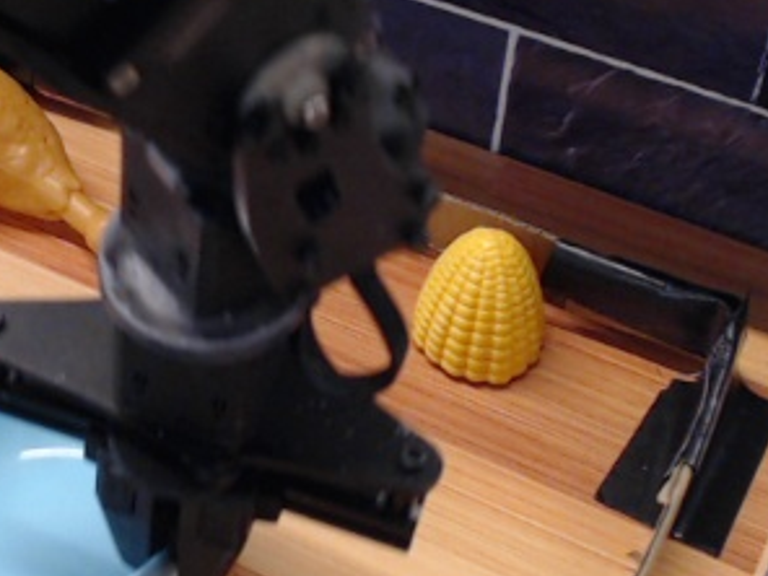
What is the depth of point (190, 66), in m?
0.214
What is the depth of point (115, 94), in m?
0.210
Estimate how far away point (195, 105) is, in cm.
22.1
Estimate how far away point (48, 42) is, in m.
0.205
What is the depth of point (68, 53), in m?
0.215
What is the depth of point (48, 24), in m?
0.201
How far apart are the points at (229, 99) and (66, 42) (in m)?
0.029
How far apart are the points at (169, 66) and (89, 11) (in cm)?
1.4
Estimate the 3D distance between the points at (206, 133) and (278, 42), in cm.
1.8
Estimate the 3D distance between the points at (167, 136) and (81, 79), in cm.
2.1
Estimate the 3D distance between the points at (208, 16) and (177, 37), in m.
0.005
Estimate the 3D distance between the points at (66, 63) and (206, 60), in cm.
2.0
